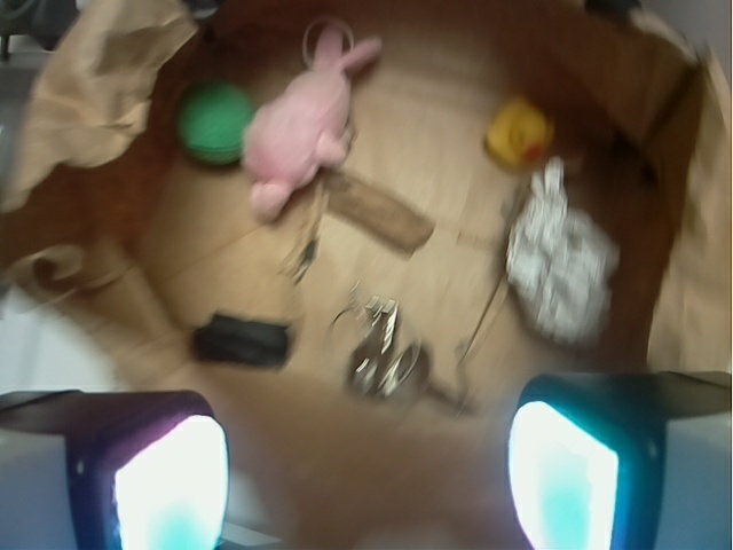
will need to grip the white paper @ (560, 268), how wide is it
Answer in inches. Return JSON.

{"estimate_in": 1.9}

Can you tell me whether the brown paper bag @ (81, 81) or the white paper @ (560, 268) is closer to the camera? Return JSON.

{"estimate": "brown paper bag"}

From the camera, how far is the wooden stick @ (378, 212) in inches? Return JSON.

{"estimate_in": 7.8}

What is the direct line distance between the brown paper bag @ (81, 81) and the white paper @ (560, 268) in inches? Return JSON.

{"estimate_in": 7.9}

